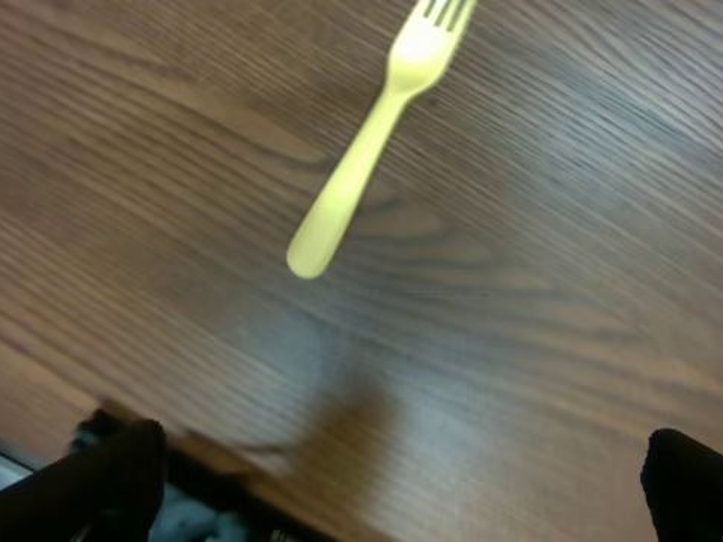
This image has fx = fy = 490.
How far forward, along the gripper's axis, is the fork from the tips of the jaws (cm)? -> About 17.7 cm
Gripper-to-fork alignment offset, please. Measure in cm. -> Right: 1.0 cm / up: 7.3 cm
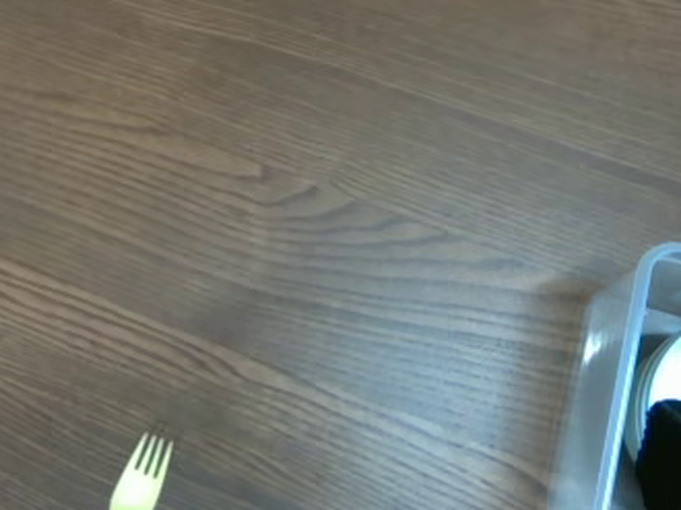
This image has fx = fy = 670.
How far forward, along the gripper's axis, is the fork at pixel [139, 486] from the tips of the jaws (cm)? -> About 20.7 cm
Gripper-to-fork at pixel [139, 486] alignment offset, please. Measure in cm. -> Left: 10.7 cm / down: 26.3 cm
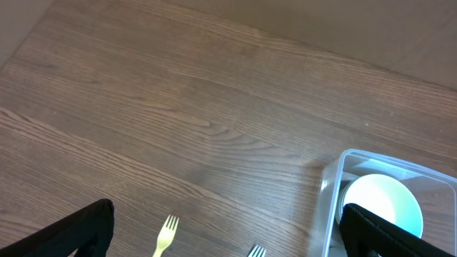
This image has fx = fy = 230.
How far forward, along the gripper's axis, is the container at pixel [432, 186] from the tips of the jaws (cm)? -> About 21.6 cm
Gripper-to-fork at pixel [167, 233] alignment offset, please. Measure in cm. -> Left: 10.7 cm / down: 26.4 cm
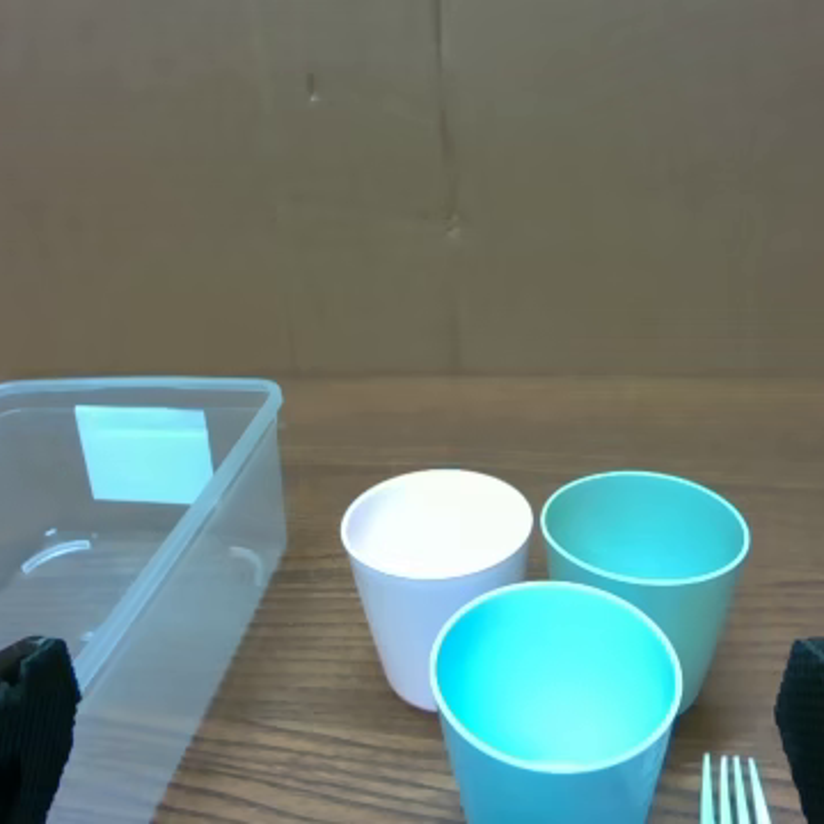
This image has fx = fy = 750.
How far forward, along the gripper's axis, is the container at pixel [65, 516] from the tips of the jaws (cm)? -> About 31.4 cm
